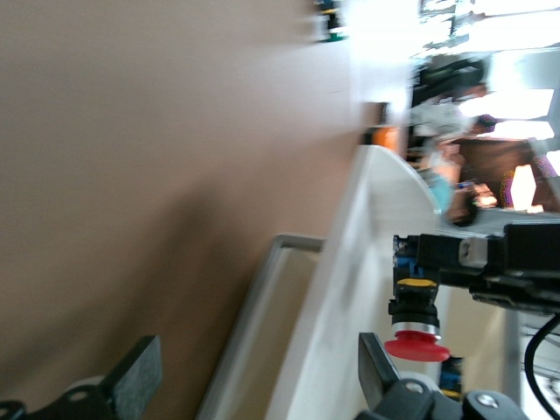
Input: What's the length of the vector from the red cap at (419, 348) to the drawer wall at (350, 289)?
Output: 7.0 cm
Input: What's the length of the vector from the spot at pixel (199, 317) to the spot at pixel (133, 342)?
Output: 8.0 cm
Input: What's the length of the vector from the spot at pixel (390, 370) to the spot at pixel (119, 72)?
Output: 24.0 cm
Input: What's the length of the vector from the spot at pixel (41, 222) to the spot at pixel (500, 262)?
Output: 31.2 cm
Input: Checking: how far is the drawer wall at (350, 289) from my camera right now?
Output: 29.0 cm
